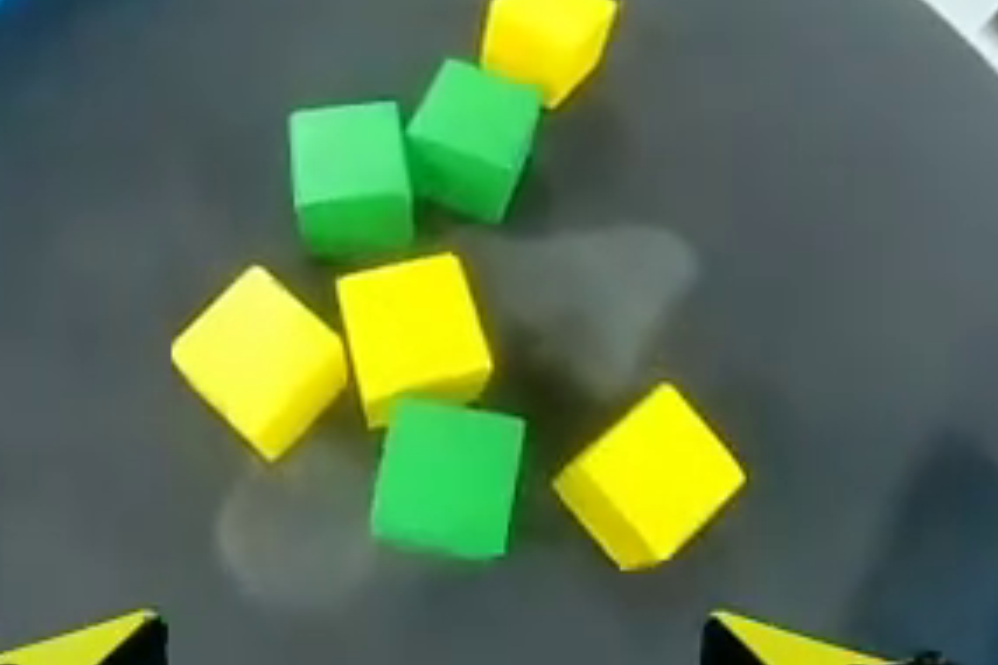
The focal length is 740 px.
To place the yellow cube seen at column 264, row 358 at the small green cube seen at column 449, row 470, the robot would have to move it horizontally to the right in the image.
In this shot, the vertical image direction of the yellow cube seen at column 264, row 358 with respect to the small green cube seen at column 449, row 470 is up.
